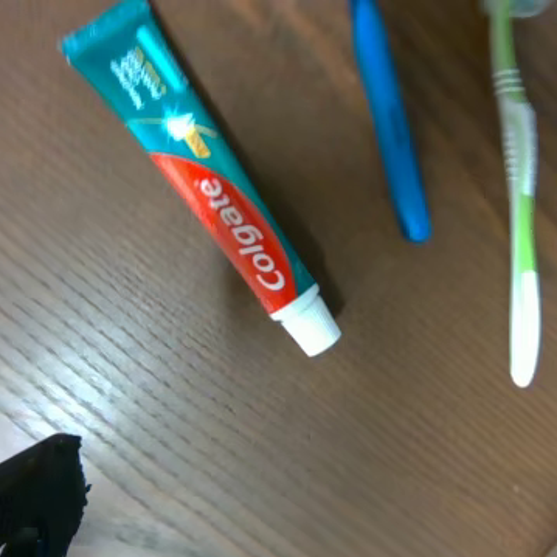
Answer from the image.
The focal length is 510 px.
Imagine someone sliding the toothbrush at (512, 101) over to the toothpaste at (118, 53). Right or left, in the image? left
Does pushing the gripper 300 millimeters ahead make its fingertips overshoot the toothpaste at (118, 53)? yep
